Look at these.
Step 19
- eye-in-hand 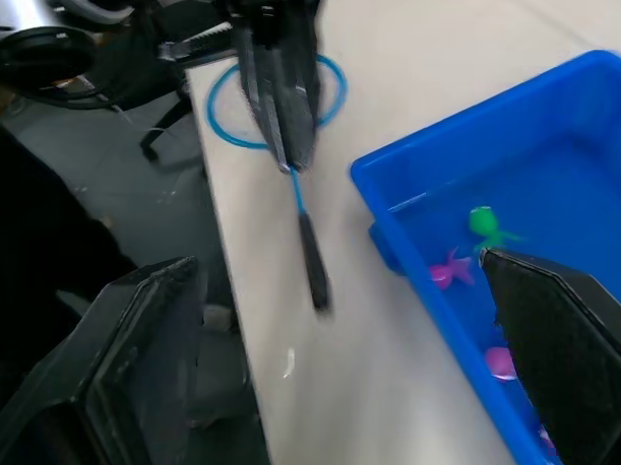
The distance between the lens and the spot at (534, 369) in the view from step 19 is 8.0cm.
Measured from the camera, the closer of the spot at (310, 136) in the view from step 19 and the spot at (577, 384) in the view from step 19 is the spot at (577, 384) in the view from step 19.
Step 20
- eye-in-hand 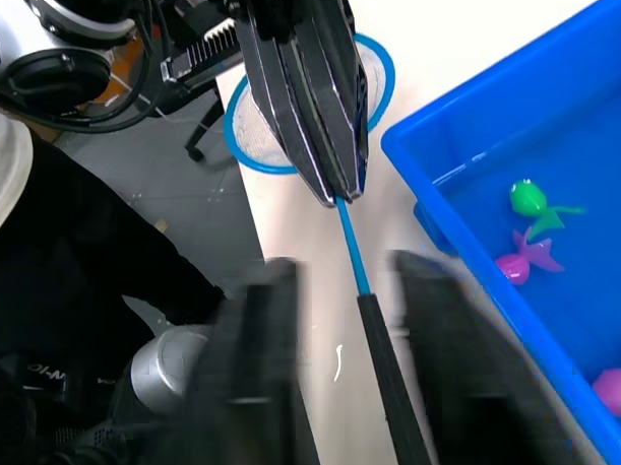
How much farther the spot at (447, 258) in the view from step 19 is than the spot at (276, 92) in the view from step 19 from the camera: 11.5cm.
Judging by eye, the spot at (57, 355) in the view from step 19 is 6.1cm from the camera.
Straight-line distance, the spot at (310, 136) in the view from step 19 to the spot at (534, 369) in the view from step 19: 11.8cm.
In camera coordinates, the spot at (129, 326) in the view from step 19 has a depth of 6.2cm.
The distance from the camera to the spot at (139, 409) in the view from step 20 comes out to 36.3cm.
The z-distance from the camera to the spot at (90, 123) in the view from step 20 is 29.0cm.
